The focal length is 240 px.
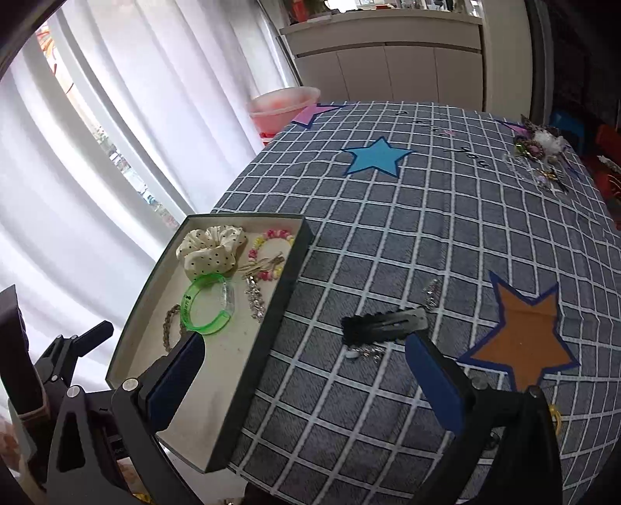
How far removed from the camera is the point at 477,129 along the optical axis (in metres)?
0.331

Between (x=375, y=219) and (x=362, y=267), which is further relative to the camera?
(x=375, y=219)

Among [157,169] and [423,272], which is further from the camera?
[157,169]

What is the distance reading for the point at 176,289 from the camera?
1.013 ft

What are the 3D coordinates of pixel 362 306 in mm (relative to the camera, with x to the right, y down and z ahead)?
(56, 39, 224)

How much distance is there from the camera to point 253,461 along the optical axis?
0.164 metres

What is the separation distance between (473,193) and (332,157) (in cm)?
23.3

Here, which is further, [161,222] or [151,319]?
[161,222]

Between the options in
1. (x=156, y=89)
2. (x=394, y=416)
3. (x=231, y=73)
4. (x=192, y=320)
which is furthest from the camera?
(x=231, y=73)

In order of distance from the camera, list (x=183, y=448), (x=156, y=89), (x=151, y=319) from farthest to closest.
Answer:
(x=156, y=89), (x=151, y=319), (x=183, y=448)

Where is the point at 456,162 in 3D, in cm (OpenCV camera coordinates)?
(23.9, -16.2, 29.3)

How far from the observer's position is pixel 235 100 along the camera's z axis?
799mm

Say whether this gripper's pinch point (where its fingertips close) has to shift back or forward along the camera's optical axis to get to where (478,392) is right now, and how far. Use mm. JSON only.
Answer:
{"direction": "back", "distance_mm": 74}

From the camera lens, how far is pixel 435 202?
265 millimetres

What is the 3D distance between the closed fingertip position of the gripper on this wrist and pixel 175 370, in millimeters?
74

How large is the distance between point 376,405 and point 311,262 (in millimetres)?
168

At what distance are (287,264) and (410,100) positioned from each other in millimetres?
1459

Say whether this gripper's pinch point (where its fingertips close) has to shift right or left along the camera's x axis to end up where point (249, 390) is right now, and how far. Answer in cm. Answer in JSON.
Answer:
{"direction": "left", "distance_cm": 5.1}

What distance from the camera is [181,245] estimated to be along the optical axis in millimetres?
274

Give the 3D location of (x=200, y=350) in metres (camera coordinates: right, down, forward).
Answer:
(-0.047, 0.039, 0.098)

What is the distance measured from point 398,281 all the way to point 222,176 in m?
0.914

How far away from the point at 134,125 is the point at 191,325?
64.3cm

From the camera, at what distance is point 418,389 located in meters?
0.164

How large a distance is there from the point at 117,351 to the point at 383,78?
1.626 meters

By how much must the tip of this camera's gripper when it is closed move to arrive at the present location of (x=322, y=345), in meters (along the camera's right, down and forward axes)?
(0.016, 0.039, 0.085)

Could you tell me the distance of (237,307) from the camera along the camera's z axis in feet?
0.856

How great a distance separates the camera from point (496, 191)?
9.56 inches
